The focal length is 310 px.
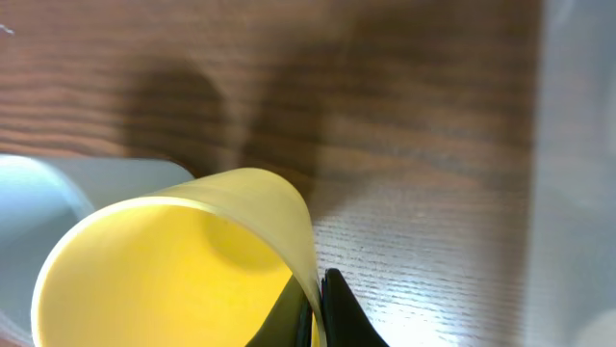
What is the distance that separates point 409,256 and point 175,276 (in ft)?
0.382

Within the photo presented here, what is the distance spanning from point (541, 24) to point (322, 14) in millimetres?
101

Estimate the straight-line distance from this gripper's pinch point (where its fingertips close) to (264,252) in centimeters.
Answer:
7.3

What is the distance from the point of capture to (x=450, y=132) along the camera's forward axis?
0.506 ft

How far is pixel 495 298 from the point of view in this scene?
0.160 metres

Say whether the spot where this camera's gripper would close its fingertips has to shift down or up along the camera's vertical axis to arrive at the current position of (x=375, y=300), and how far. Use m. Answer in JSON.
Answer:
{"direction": "down", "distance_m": 0.037}

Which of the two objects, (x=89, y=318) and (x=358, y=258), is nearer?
(x=89, y=318)

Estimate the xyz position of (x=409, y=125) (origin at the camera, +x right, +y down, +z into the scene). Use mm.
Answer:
(50, -25, 159)

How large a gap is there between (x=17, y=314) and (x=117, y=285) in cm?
6.2

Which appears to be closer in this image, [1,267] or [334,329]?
[334,329]

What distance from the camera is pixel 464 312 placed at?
164mm

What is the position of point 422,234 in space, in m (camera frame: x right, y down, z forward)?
(0.059, 0.032, 0.164)

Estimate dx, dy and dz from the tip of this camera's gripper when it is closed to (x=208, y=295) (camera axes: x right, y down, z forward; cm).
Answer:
(-4.5, 2.1, 4.6)

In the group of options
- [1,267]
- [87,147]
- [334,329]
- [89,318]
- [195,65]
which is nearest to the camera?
[334,329]

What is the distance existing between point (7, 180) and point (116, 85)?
94 millimetres

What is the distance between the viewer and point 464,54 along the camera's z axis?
0.486 ft

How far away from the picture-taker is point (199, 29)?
0.179m

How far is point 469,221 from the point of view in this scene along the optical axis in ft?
0.518

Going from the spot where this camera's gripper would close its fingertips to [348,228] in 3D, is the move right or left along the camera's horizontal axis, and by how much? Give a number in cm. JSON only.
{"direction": "right", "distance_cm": 2.2}

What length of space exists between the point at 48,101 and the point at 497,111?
0.279 meters

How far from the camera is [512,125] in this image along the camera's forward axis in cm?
14.7

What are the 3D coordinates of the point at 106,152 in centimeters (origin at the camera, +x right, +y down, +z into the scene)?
(-13.7, -1.4, 20.9)

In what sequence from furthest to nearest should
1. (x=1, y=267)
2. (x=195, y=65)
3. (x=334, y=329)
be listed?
(x=195, y=65)
(x=1, y=267)
(x=334, y=329)

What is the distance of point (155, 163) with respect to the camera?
179 mm

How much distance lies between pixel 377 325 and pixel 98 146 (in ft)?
0.696

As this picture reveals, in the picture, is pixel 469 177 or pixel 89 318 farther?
pixel 469 177

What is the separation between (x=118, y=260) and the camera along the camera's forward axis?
0.110m
